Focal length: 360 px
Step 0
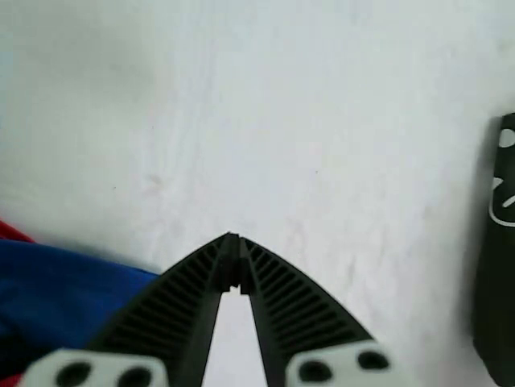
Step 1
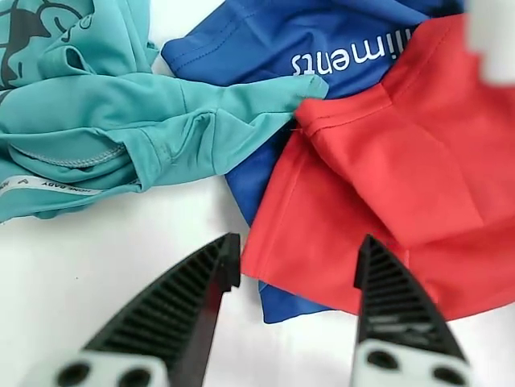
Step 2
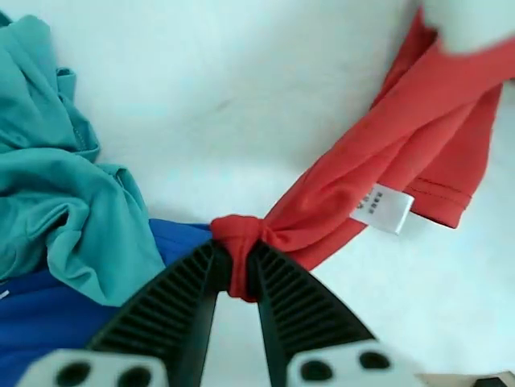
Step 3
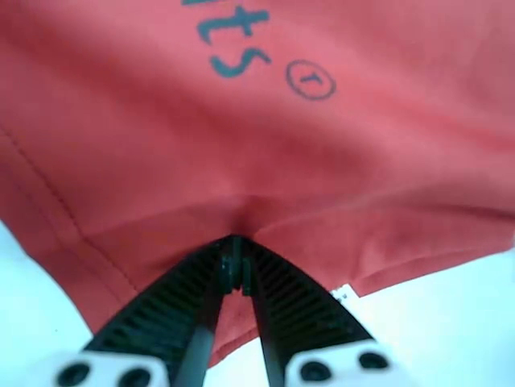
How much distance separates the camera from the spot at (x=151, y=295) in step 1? It's roughly 97 millimetres from the lens.
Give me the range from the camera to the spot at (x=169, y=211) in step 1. 276 millimetres, roughly.
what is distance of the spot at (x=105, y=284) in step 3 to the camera 123 millimetres or so.
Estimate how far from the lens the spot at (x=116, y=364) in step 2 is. 72 millimetres.
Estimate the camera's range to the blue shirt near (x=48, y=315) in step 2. Maybe 240 millimetres.
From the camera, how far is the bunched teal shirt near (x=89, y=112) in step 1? Around 217 millimetres.
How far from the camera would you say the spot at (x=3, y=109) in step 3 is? Somewhere near 98 millimetres.
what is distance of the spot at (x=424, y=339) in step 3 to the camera Approximately 150 millimetres.
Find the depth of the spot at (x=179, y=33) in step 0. Its depth is about 183 millimetres.
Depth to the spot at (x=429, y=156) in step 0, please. I'd estimate 201 millimetres.
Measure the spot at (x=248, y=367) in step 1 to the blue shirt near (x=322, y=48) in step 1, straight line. About 238 millimetres apart.
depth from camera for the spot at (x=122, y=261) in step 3 Looks like 122 millimetres.
